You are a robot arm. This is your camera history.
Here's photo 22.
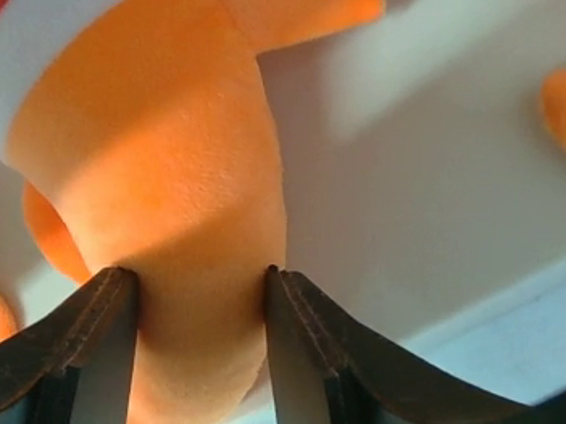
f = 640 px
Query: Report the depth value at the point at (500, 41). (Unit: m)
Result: ~0.151m
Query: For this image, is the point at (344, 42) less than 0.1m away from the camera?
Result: no
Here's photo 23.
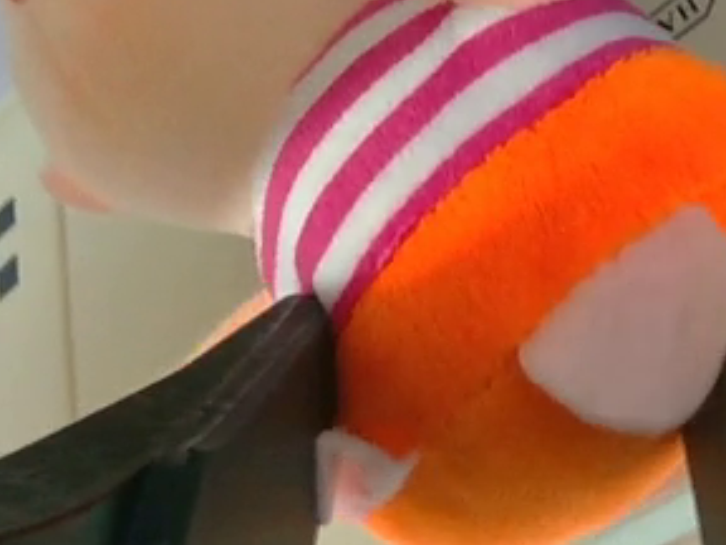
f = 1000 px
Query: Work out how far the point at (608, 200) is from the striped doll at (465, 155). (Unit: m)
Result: ~0.019m
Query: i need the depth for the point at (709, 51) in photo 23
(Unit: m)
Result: ~0.185m
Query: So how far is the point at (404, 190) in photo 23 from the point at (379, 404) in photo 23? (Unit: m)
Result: ~0.028m
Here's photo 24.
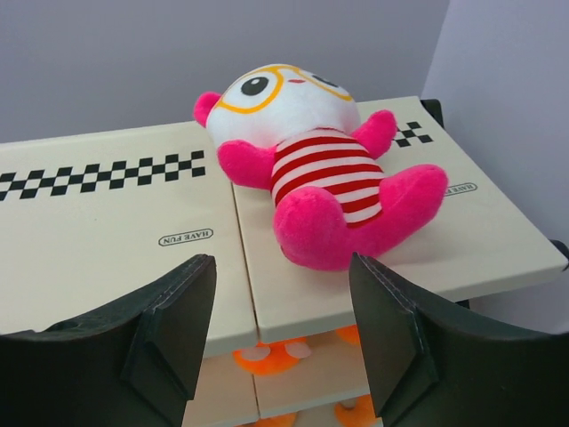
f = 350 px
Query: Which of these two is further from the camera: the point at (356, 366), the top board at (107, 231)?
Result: the point at (356, 366)
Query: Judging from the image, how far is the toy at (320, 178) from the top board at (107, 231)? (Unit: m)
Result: ~0.175m
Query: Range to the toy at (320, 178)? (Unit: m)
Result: ~0.215m
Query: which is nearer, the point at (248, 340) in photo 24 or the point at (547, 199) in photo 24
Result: the point at (248, 340) in photo 24
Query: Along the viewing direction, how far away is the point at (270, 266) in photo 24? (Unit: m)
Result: ~0.251m
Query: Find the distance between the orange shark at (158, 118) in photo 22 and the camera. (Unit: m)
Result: ~0.130m
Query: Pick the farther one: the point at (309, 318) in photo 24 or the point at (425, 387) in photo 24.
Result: the point at (309, 318) in photo 24
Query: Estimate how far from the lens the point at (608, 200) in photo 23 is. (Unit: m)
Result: ~0.116m
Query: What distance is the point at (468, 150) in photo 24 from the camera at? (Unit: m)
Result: ~0.420m
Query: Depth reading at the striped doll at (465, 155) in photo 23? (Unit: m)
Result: ~0.122m
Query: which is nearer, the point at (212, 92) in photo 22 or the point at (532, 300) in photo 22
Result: the point at (212, 92) in photo 22
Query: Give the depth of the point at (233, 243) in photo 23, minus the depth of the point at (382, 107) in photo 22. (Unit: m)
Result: 0.108m
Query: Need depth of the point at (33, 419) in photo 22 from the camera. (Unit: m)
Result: ~0.064m
